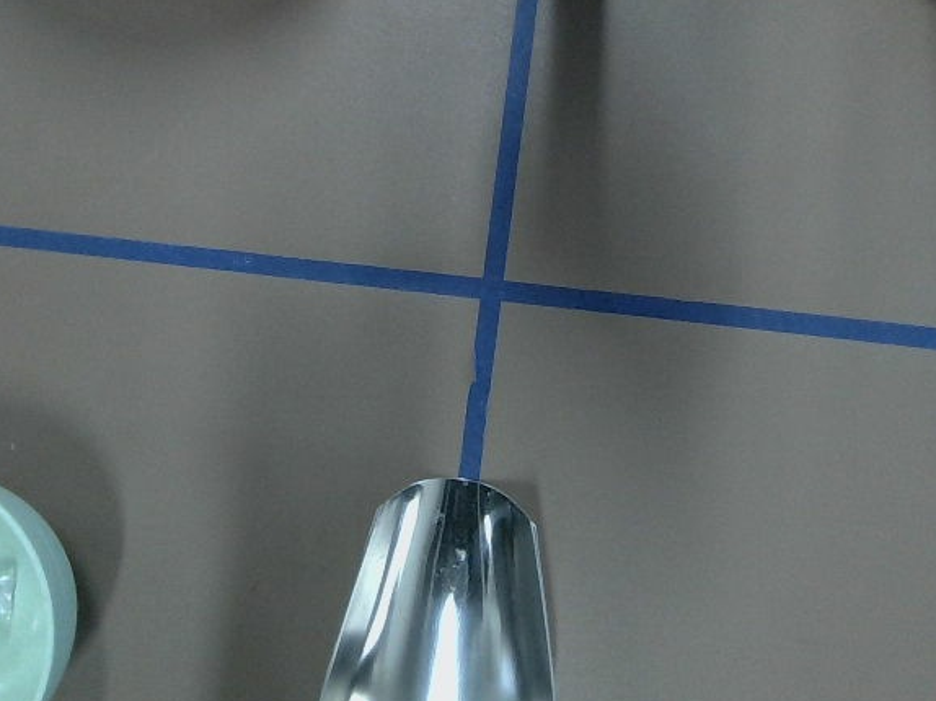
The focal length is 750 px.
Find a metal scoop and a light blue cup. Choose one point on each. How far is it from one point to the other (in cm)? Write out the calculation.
Metal scoop: pixel (442, 643), depth: about 32.0 cm
Light blue cup: pixel (4, 682), depth: about 35.5 cm
Gap in the image plane: about 21.1 cm
Depth gap = 35.5 - 32.0 = 3.5 cm
Total distance = sqrt(gap in the image plane^2 + depth gap^2) = sqrt(21.1^2 + 3.5^2) = 21.4 cm
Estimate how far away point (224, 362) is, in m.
0.363
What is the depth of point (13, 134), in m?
0.377
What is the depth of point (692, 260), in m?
0.356
